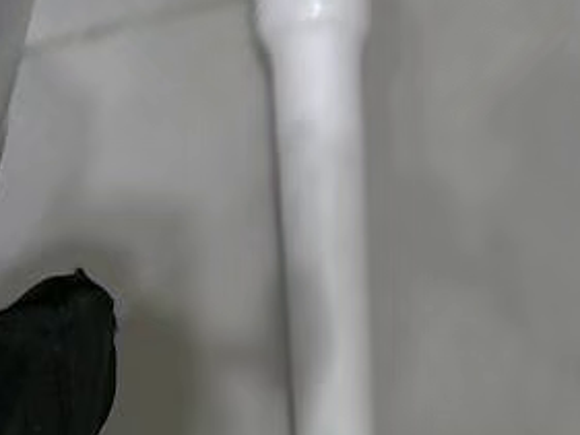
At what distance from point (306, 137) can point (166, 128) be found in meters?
0.068

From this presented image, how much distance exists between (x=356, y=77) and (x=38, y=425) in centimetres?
33.7

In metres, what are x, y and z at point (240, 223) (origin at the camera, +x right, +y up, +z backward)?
(-0.025, -0.003, -0.411)

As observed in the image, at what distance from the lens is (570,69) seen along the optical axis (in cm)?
45.8

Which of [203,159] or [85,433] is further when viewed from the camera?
[203,159]

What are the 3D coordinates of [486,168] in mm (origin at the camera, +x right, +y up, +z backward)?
(102, 26, -441)

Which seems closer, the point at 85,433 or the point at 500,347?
the point at 85,433

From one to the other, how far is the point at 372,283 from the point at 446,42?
0.134 meters

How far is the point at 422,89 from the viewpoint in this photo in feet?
1.429

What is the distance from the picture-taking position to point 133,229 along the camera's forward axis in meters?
0.397

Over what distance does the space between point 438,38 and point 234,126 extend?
0.394ft

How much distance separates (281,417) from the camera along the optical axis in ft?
1.358

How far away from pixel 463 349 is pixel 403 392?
3.9 centimetres

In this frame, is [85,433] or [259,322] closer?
[85,433]

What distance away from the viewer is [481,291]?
1.427ft

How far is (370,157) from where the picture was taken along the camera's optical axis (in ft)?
1.385

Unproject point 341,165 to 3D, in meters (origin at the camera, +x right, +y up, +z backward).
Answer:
(0.024, 0.024, -0.393)

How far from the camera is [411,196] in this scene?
42.9 cm

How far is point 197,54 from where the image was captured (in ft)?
1.340

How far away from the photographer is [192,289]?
0.404 meters

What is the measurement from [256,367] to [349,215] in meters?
0.088
